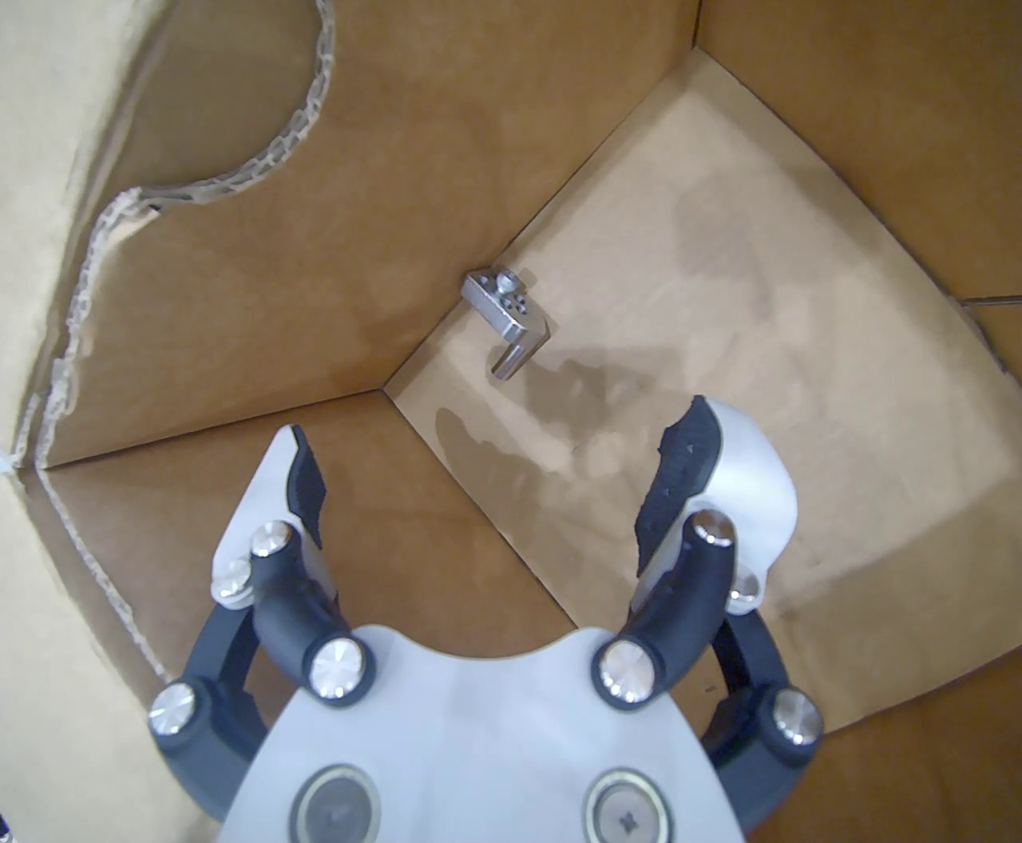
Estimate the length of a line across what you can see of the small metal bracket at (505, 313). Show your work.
Real size ≈ 4.7 cm
Opposite edges: (488, 268), (525, 362)
Apparent size = √((525 − 488)² + (362 − 268)²) = 101 px
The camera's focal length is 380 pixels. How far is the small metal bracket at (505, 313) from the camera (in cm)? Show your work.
Distance from the camera = focal length × real size ÷ apparent size = 380 × 4.7 ÷ 101 = 17.7 cm
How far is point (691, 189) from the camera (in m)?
0.15
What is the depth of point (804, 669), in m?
0.17
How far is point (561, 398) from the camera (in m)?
0.19
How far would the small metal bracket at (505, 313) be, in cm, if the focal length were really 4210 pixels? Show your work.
Distance from the camera = focal length × real size ÷ apparent size = 4210 × 4.7 ÷ 101 = 195.9 cm
